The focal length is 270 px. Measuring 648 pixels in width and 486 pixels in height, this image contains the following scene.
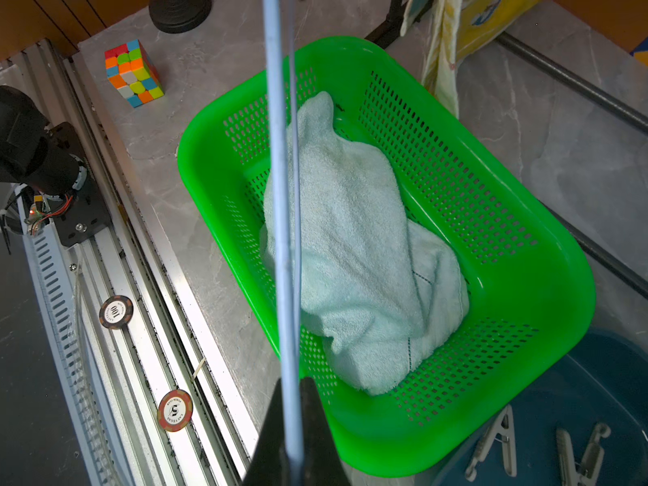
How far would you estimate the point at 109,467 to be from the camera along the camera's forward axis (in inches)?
11.14

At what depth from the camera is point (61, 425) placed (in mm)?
293

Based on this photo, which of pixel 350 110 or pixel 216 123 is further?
pixel 350 110

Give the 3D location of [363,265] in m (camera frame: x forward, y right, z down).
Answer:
(0.296, 0.040, 0.022)

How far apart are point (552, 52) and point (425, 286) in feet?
1.354

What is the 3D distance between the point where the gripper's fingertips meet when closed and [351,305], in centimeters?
19.2

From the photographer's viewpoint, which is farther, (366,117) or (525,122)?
(525,122)

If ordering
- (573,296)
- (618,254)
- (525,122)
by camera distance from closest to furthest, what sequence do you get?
(573,296) < (618,254) < (525,122)

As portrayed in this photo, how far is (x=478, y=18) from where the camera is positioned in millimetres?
332

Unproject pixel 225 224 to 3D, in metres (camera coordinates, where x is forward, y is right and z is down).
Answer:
(0.265, -0.100, -0.018)

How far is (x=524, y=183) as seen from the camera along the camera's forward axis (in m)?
0.386

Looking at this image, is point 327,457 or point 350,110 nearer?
point 327,457

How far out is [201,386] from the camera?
0.319 metres

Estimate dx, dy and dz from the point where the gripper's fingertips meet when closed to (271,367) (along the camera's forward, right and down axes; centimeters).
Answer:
(22.0, -5.3, 8.6)

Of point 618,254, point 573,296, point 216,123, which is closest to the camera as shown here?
point 573,296

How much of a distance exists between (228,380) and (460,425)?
23.8 centimetres

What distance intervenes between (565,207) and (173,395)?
527 mm

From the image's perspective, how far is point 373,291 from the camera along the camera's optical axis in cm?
28.2

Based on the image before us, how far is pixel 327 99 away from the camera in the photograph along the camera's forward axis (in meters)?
0.354

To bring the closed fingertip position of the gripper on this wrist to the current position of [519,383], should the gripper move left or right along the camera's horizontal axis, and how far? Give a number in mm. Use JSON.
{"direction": "right", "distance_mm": 157}

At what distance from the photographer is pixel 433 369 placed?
0.290 metres

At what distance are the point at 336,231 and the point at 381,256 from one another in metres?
0.058

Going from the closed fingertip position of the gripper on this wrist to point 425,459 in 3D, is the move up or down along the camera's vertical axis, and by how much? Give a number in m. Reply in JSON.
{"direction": "down", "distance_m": 0.100}

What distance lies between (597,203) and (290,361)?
1.554 feet

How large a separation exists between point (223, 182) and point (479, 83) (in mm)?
402

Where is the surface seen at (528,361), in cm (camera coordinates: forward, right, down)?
(23.4, 15.9, 8.7)

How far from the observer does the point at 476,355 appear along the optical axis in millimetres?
274
